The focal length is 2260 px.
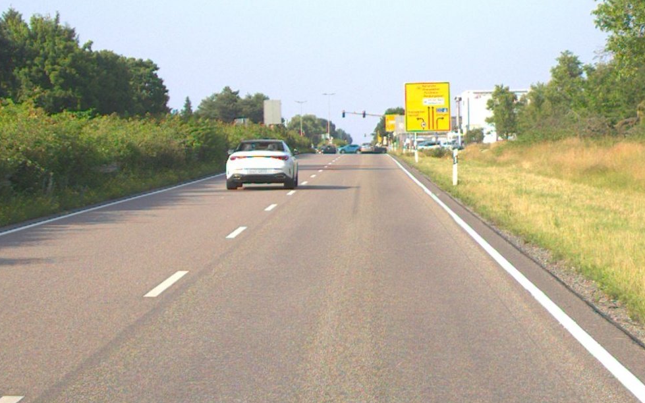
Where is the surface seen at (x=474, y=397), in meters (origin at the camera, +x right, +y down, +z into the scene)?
(0.87, 1.12, 13.02)

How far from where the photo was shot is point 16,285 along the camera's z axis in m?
22.4

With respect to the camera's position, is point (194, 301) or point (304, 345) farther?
point (194, 301)

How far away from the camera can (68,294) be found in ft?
69.6

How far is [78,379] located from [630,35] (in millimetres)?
51363

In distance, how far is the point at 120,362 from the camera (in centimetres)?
1482

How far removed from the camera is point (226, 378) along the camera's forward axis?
552 inches

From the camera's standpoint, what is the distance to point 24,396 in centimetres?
1307

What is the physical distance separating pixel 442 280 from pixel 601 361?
26.0 ft

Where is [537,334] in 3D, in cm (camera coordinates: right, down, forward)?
(163, 100, 1708)

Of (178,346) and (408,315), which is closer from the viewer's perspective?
(178,346)

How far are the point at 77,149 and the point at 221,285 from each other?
26472 mm

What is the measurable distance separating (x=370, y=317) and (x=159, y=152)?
1812 inches

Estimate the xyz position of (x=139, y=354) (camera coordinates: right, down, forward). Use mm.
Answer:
(-1245, 1035, 15407)

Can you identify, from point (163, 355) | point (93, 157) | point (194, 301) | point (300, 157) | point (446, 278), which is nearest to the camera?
point (163, 355)

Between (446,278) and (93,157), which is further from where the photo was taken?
(93,157)

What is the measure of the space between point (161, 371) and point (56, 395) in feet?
4.81

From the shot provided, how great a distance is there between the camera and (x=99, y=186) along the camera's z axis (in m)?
50.9

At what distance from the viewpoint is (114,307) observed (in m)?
19.4

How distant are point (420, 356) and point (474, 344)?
104 cm

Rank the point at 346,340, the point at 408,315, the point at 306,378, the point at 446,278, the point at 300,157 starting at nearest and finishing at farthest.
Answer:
the point at 306,378
the point at 346,340
the point at 408,315
the point at 446,278
the point at 300,157

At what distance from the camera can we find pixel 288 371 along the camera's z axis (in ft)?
47.6

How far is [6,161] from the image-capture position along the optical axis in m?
38.7
